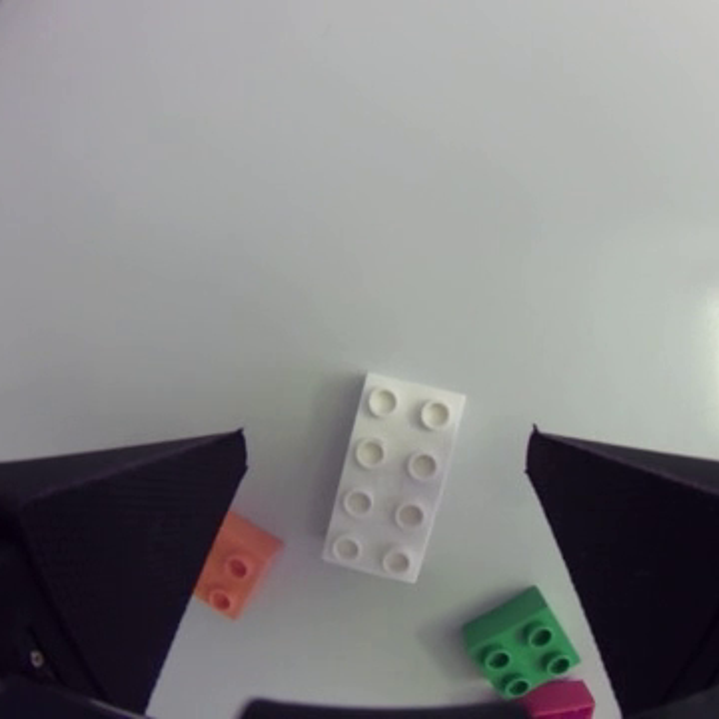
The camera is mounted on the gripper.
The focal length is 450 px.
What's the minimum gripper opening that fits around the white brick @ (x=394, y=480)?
I'd put it at 3.4 cm.
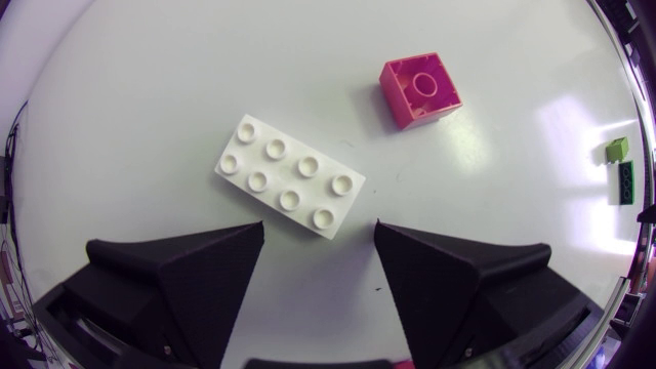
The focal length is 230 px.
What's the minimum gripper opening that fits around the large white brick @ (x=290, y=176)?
I'd put it at 3.1 cm.
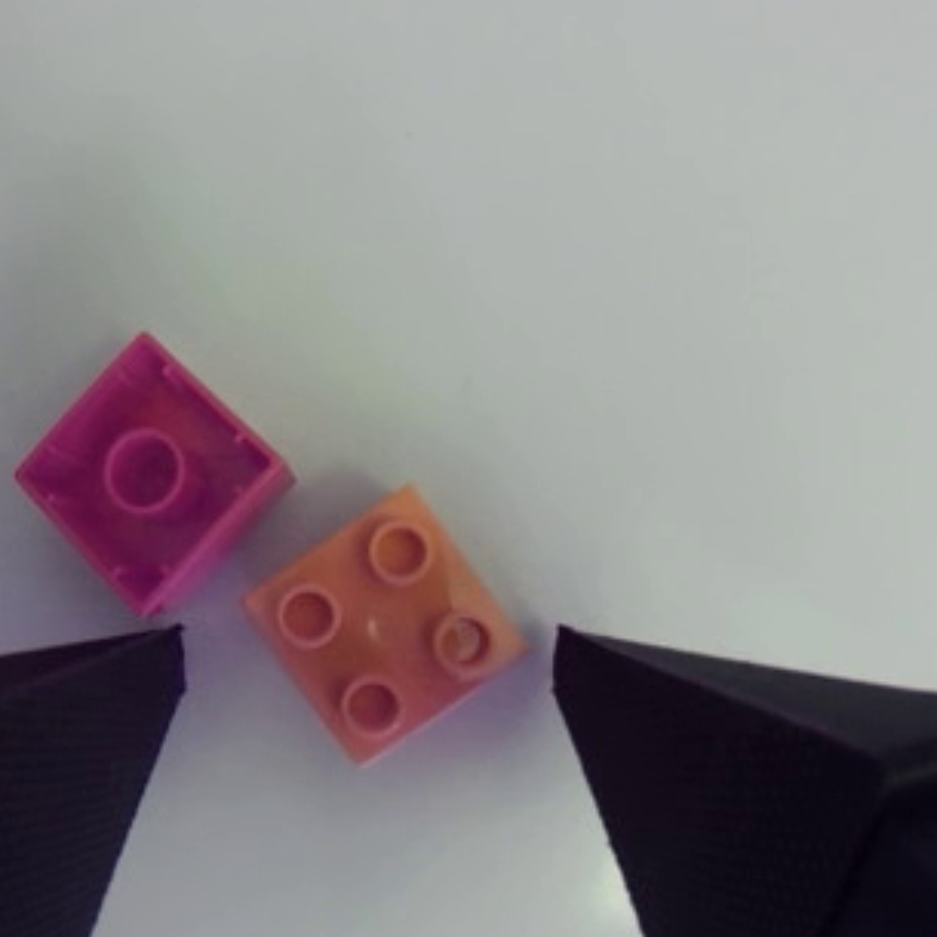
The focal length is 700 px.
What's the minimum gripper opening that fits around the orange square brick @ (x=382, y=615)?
I'd put it at 3.0 cm.
